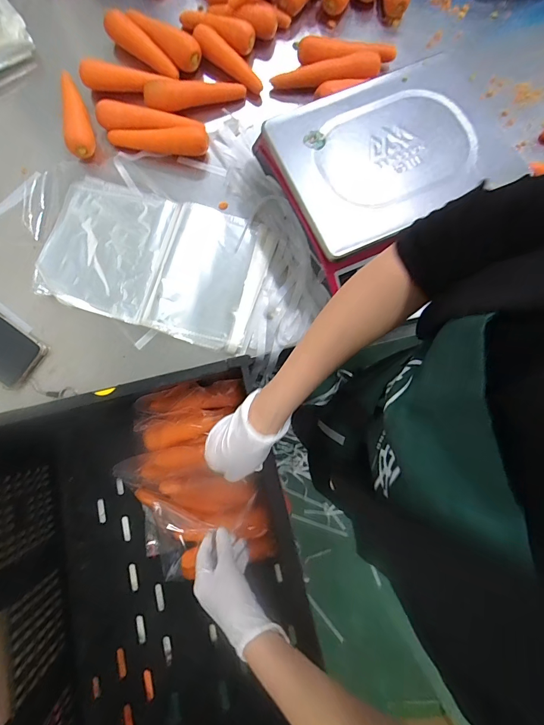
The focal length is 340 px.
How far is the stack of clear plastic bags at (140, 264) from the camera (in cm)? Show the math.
Edges: (48, 235), (257, 299)
Actual size: about 33.4 cm
Apparent size = sqrt((257 - 48)^2 + (299 - 235)^2) = 219 px
Depth = focal length * actual size / apparent size = 340 * 33.4 / 219 = 51.9 cm
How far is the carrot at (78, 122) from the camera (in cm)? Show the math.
Edges: (62, 72), (88, 161)
Actual size: about 15.7 cm
Apparent size = sqrt((88 - 62)^2 + (161 - 72)^2) = 93 px
Depth = focal length * actual size / apparent size = 340 * 15.7 / 93 = 57.4 cm
